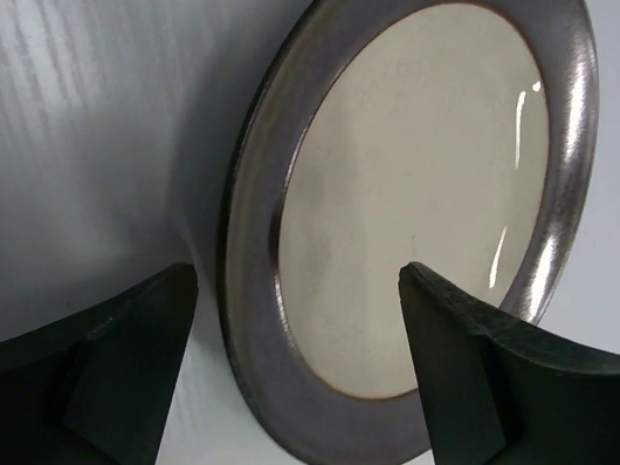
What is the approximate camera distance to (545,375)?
0.062 metres

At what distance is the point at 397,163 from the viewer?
0.593 ft

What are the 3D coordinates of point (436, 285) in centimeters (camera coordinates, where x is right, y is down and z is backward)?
(3.3, 1.4, -12.1)

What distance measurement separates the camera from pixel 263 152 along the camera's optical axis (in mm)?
128

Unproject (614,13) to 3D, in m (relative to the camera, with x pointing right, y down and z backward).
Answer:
(0.192, -0.137, -0.282)

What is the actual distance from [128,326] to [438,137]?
0.144 metres

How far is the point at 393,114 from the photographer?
0.562ft

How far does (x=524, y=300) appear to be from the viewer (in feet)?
0.858

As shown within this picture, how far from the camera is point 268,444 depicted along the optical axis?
0.191 metres

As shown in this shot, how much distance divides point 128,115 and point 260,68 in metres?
0.044

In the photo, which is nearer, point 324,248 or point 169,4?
point 169,4

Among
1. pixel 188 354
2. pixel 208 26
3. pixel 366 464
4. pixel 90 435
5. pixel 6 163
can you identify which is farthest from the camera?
pixel 366 464

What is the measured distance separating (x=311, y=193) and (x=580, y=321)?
13.24 inches

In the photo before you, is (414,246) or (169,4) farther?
(414,246)

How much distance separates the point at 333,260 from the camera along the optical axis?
0.565 feet

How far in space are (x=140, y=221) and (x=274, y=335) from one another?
5.5 centimetres

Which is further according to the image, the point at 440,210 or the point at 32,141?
the point at 440,210

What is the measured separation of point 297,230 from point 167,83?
0.203ft

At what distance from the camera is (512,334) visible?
8.8 centimetres

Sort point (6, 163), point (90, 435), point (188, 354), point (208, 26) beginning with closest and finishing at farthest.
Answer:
point (90, 435), point (6, 163), point (208, 26), point (188, 354)

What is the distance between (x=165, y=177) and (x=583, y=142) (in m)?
0.221

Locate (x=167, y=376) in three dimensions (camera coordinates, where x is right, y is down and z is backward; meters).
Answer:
(-0.041, 0.041, -0.132)

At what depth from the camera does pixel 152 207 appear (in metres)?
0.135
